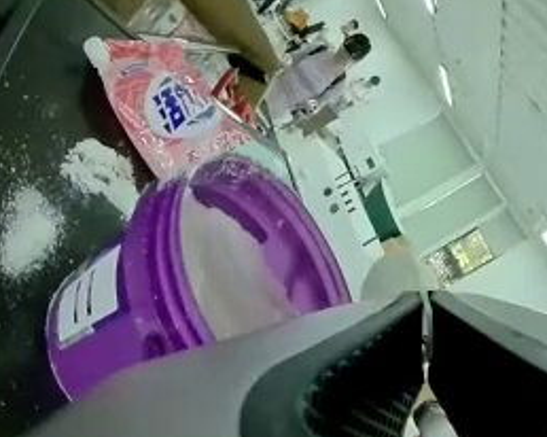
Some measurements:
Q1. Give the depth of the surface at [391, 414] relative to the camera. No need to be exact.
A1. The camera is 92 mm from the surface at [391, 414].

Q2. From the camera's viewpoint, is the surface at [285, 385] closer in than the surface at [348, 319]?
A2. yes

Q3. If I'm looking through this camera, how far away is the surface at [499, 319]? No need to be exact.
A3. Approximately 75 mm.

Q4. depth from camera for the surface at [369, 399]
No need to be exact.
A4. Roughly 85 mm from the viewpoint.

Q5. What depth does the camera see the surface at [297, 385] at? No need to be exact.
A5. The camera is 71 mm from the surface at [297, 385].

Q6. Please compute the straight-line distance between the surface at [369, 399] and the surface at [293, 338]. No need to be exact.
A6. ~27 mm

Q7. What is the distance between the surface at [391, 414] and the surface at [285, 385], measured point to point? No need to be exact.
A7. The distance is about 44 mm.

